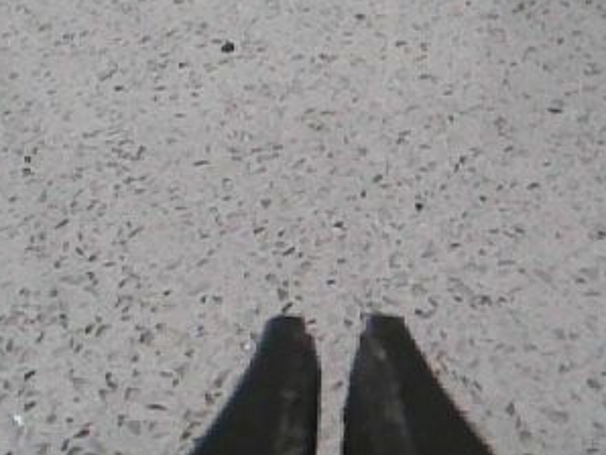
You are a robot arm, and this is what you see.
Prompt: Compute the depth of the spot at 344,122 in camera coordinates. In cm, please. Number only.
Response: 22.4

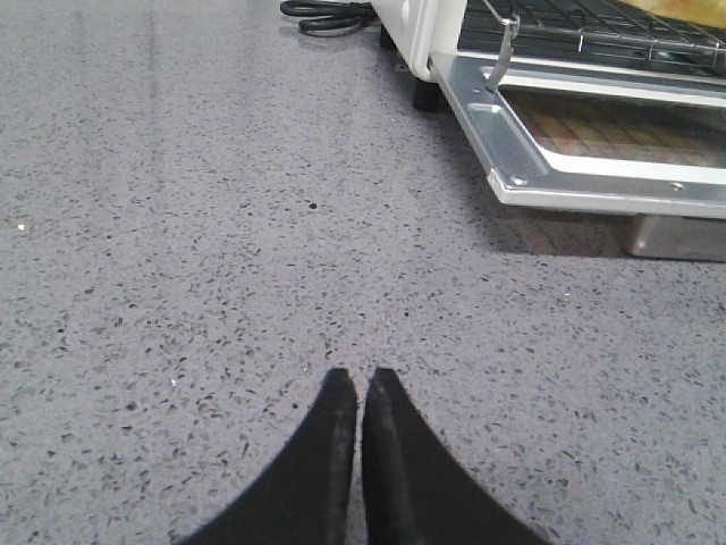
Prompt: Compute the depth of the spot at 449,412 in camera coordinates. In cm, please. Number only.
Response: 17.0

